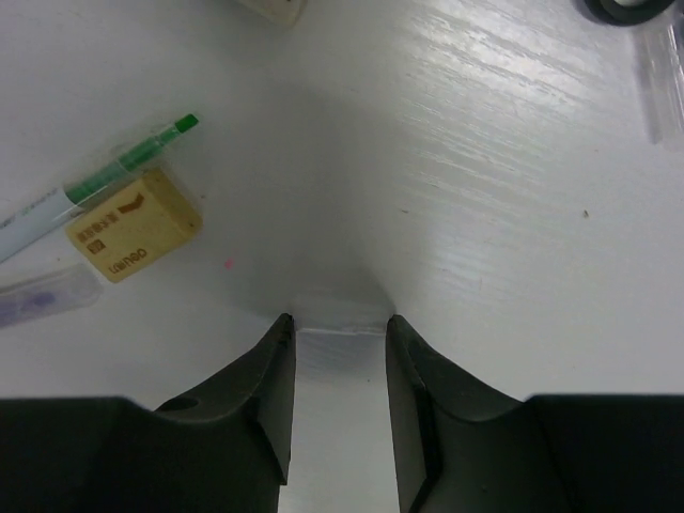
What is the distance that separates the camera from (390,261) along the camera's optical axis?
0.448ft

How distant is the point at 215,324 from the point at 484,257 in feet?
0.314

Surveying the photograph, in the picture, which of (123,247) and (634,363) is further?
(634,363)

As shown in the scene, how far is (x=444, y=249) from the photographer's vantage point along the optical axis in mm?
134

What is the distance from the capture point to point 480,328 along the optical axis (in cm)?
15.0

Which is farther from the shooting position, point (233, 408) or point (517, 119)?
point (517, 119)

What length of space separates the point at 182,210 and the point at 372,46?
70mm

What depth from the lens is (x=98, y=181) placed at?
11.8cm

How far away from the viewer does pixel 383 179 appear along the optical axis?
12.3 centimetres

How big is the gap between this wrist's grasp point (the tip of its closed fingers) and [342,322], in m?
0.001

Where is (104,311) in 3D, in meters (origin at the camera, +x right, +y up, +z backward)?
(-0.087, -0.019, -0.148)

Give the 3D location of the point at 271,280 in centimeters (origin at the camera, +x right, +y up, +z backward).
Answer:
(-2.5, -0.7, -14.1)

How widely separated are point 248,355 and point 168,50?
80 millimetres

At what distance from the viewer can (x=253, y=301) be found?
145 millimetres

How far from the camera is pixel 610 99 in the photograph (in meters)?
0.111

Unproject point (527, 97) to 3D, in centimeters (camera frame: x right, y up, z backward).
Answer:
(4.8, 4.3, -11.1)

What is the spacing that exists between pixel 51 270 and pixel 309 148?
0.098m

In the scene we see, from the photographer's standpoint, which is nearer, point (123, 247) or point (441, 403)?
point (441, 403)

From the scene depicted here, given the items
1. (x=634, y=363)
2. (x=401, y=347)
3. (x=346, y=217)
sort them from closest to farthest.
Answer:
(x=401, y=347) → (x=346, y=217) → (x=634, y=363)

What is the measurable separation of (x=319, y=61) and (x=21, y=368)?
16.2 centimetres

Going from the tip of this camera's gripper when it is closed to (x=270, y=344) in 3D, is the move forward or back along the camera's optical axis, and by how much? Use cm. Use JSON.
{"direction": "back", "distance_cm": 3.8}

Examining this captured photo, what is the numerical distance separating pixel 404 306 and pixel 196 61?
3.82 inches

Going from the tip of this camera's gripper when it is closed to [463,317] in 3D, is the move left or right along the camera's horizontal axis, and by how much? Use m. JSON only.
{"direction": "right", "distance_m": 0.043}

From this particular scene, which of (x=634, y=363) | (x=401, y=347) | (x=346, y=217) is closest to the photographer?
(x=401, y=347)

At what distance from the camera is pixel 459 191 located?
0.124 meters

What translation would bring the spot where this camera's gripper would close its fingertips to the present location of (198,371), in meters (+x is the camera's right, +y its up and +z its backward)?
(-0.056, -0.020, -0.014)

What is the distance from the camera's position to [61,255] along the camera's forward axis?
0.450ft
